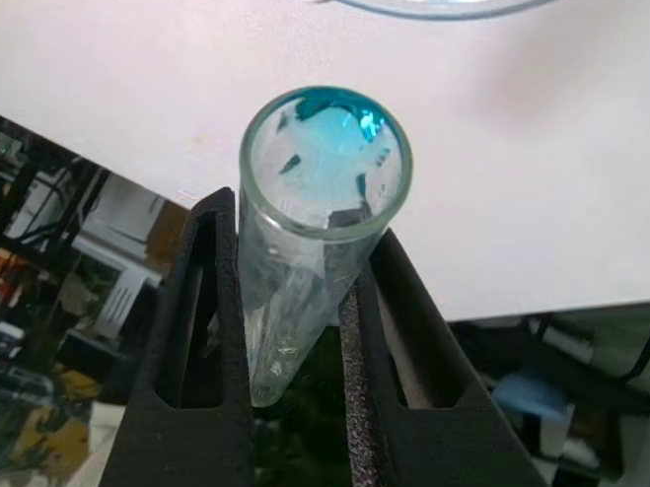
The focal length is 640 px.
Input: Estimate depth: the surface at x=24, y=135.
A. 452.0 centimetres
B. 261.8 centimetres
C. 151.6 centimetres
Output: B
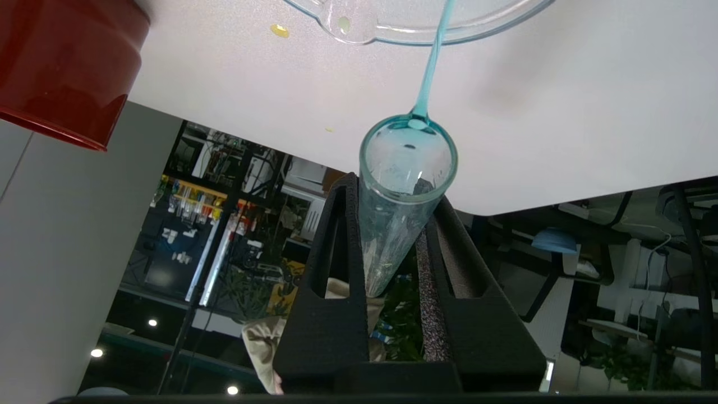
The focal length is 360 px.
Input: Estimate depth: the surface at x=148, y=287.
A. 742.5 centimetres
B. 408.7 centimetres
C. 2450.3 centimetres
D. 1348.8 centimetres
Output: B
